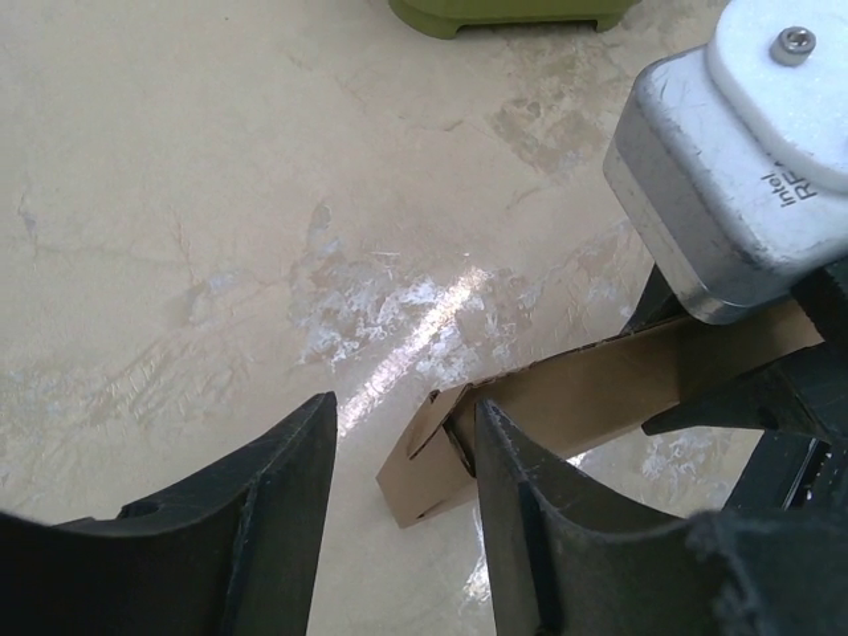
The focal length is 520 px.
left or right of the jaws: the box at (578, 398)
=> To grasp the box at (578, 398), the jaws have to slide right.
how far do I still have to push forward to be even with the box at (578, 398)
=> Only counting the approach direction, the box at (578, 398) is forward of the fingertip plane by 20 mm.
